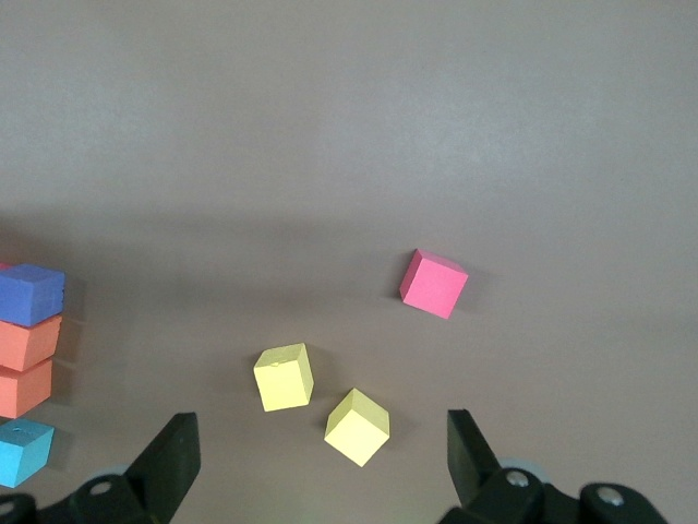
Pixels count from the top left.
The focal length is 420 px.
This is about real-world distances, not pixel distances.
> how far between pixel x=220, y=500 and pixel x=152, y=243
406 millimeters
> What is the depth value of pixel x=527, y=151?
518 millimeters
> What depth does the camera see pixel x=152, y=243 at?
567 millimeters
> For pixel x=199, y=24 and pixel x=220, y=500, whose distance to the camera is larger?
Pixel x=220, y=500
> What depth would a depth sensor at the camera report for pixel x=228, y=474?
637 millimeters
